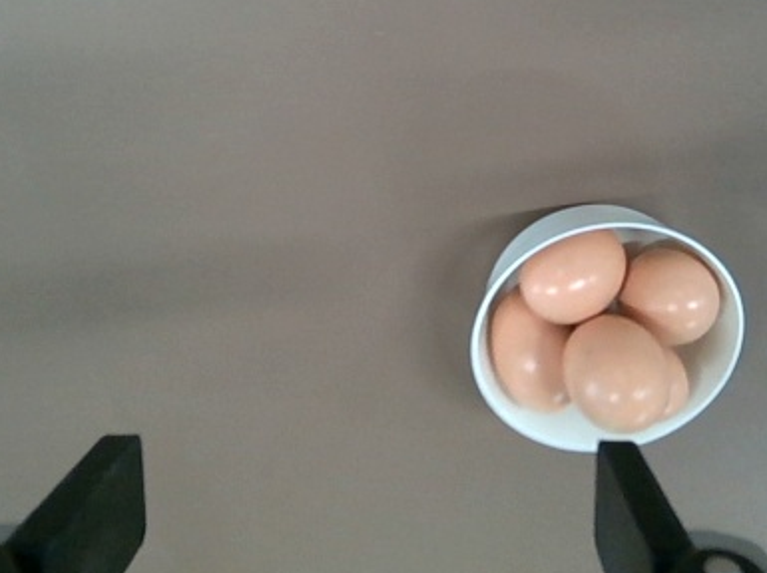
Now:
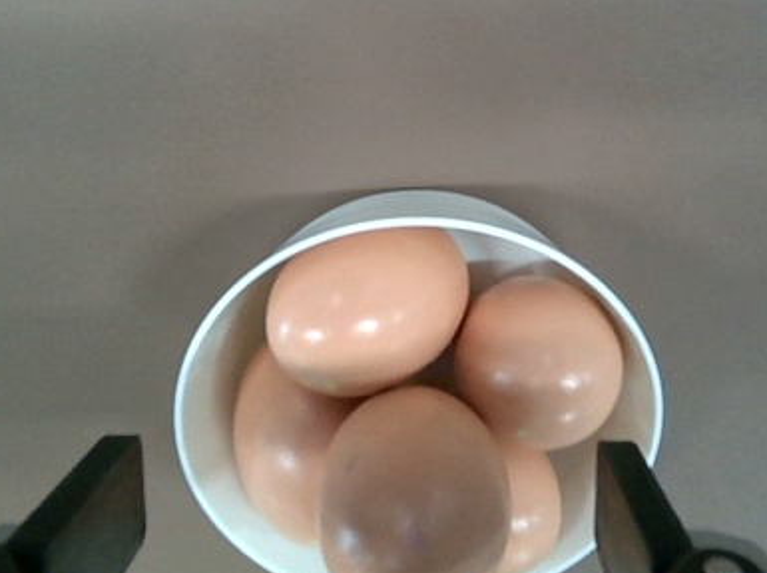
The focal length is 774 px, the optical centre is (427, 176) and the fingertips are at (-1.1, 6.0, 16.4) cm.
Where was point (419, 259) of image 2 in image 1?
[599, 246]
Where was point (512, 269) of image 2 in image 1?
[649, 244]
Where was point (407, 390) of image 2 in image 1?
[602, 317]
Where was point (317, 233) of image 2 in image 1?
[536, 244]
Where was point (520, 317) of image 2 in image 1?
[659, 272]
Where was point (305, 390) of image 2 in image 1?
[546, 324]
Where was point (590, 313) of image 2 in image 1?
[697, 266]
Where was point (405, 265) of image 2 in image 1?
[593, 250]
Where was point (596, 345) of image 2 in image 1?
[703, 283]
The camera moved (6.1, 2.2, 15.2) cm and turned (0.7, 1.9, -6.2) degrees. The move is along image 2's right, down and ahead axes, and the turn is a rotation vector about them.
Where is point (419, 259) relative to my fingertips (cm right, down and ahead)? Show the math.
In image 1: (599, 246)
Lens distortion: small
Without the rotation = (599, 246) rotated by (-0.7, -1.9, 6.2) degrees = (564, 272)
Disparity in x = 564 - 419 = 145 px
Pixels from centre = 564 - 427 = 137 px
Depth = (focal length · move right - pixels from centre · move ahead) / disparity = (774 · 6.1 - 137 · 15.2) / 145 = (4721.4 - 2082.4) / 145 = 2639 / 145 = 18.2 cm
Right of the camera = (x - centre x) · depth / focal length = (419 - 427) · 18.2 / 774 = -0.2 cm
Down from the camera = (y - centre y) · depth / focal length = (259 - 176) · 18.2 / 774 = 2.0 cm
Offset = (right, down, depth) - fingertips = (-0.2, 2.0, 18.2) - (-1.1, 6.0, 16.4) = (0.9, -4.0, 1.8) cm
Between the fingers? no
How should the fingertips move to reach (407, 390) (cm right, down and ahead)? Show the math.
In image 1: (602, 317)
Lens distortion: small
Without the rotation = (602, 317) rotated by (-0.7, -1.9, 6.2) degrees = (559, 342)
Disparity in x = 559 - 407 = 152 px
Pixels from centre = 559 - 427 = 132 px
Depth = (focal length · move right - pixels from centre · move ahead) / disparity = (774 · 6.1 - 132 · 15.2) / 152 = (4721.4 - 2006.4) / 152 = 2715 / 152 = 17.9 cm
Right of the camera = (x - centre x) · depth / focal length = (407 - 427) · 17.9 / 774 = -0.5 cm
Down from the camera = (y - centre y) · depth / focal length = (390 - 176) · 17.9 / 774 = 4.9 cm
Offset = (right, down, depth) - fingertips = (-0.5, 4.9, 17.9) - (-1.1, 6.0, 16.4) = (0.6, -1.1, 1.5) cm
Between the fingers? no
